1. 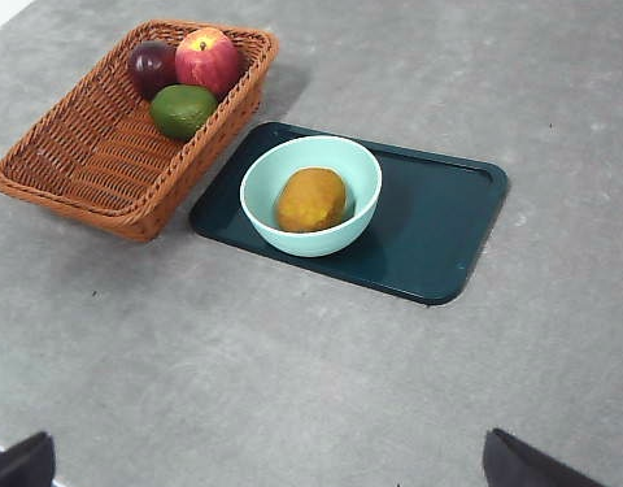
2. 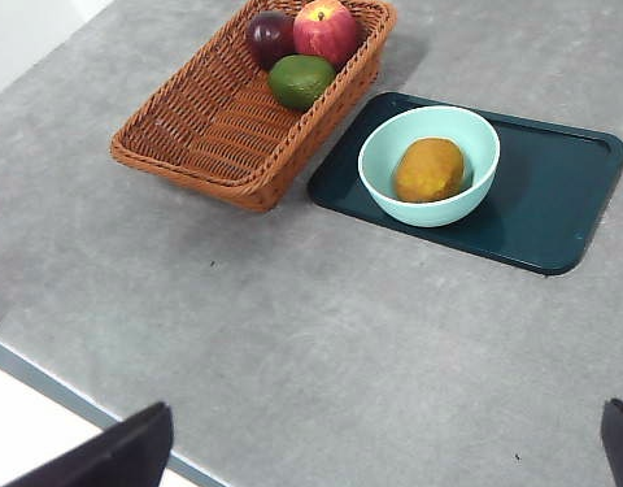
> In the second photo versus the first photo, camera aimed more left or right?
left
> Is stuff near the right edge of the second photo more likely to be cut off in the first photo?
no
